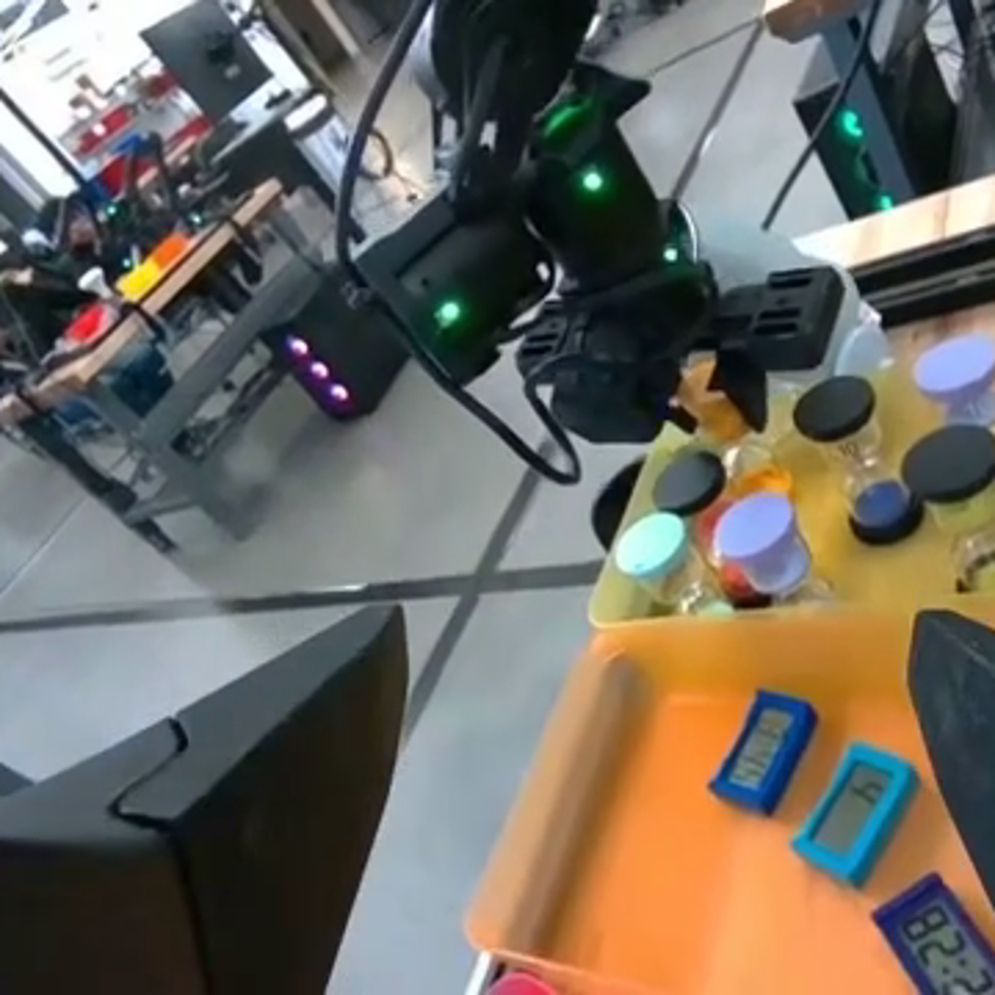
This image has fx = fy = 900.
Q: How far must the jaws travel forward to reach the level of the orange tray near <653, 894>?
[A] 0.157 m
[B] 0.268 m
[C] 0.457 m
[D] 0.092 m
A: B
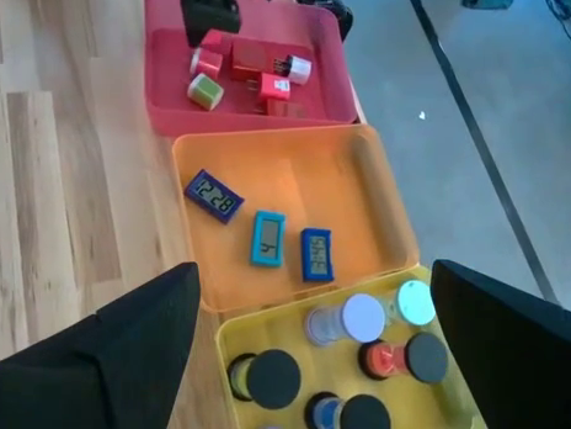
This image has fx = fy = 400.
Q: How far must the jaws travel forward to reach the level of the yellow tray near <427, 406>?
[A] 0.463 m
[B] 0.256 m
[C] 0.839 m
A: B
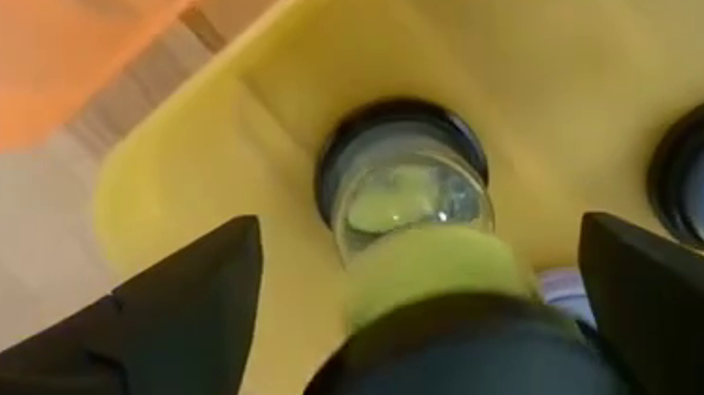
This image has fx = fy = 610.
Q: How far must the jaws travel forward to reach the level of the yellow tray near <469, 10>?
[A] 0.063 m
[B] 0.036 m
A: A
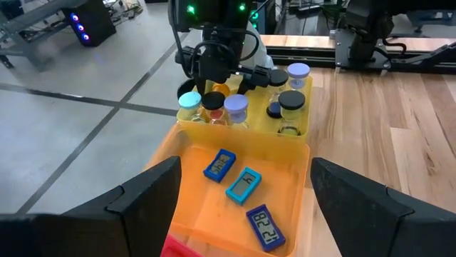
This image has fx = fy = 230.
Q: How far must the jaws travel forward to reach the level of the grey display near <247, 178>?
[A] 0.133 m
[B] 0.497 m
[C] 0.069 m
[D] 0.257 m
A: D
